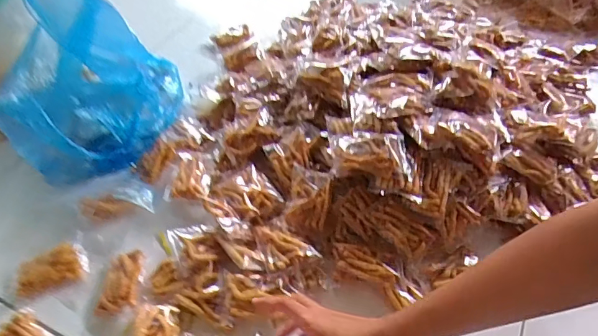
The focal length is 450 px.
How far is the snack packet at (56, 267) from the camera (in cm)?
59.7
